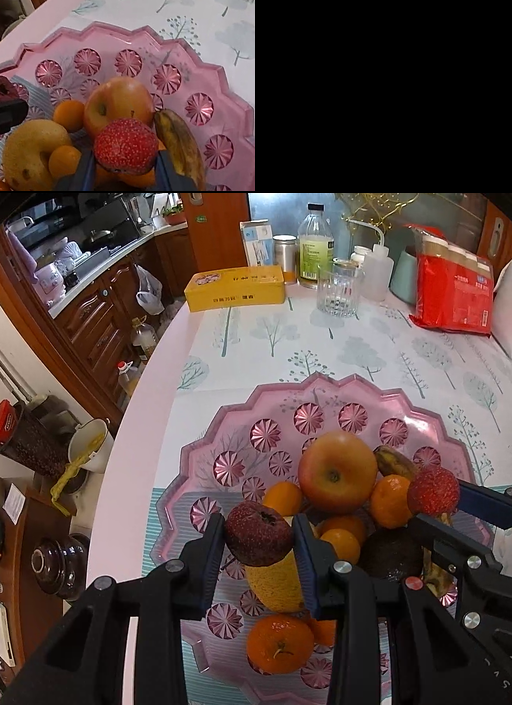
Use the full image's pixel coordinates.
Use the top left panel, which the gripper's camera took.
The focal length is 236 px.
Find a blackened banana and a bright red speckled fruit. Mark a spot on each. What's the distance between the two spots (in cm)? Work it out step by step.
Blackened banana: at (180, 139), depth ≈ 17.6 cm
Bright red speckled fruit: at (126, 146), depth ≈ 10.8 cm
Gap across the image ≈ 4.3 cm
Depth gap = 17.6 − 10.8 = 6.8 cm
Straight-line distance = √(gap across the image² + depth gap²) = √(4.3² + 6.8²) = 8.0 cm
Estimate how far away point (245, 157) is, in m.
0.156
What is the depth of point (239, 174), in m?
0.155
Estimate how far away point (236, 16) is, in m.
0.324
